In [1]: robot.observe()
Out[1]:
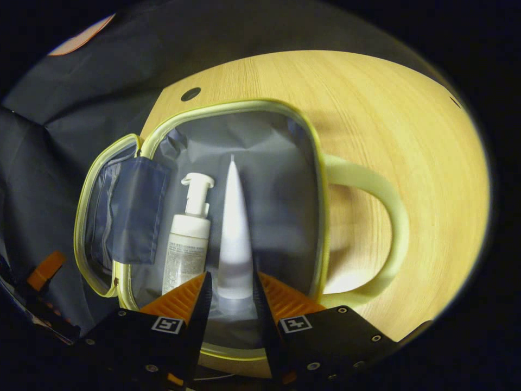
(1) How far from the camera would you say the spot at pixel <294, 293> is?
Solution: 9.6 cm
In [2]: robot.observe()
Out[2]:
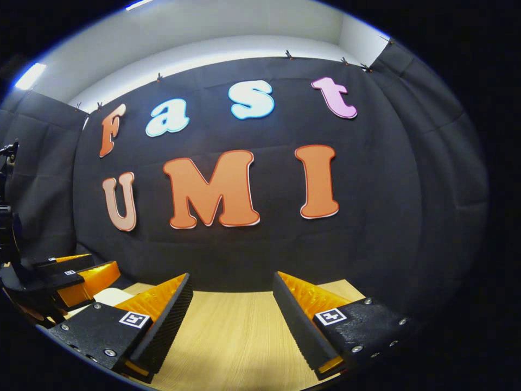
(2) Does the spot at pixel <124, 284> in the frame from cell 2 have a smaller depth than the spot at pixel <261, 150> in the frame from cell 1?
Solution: nope
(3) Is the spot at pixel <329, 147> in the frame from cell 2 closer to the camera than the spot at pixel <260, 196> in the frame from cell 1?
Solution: nope
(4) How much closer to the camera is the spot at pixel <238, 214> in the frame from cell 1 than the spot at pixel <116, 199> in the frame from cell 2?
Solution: 50.3 cm
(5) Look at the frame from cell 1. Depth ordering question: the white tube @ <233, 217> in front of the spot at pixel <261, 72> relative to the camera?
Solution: yep
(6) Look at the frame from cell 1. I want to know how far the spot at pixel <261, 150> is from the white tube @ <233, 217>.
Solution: 10.5 cm
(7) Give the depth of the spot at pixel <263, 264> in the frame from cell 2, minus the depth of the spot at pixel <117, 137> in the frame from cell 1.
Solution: 27.6 cm
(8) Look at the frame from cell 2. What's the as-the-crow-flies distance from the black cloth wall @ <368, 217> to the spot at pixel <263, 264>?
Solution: 51.6 cm
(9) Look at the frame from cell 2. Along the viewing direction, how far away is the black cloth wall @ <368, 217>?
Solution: 66.0 cm
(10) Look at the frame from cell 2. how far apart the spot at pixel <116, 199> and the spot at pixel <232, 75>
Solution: 93.0 cm
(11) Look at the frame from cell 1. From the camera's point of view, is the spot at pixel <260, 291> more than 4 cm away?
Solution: yep
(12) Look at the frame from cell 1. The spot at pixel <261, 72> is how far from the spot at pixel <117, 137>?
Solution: 50.6 cm
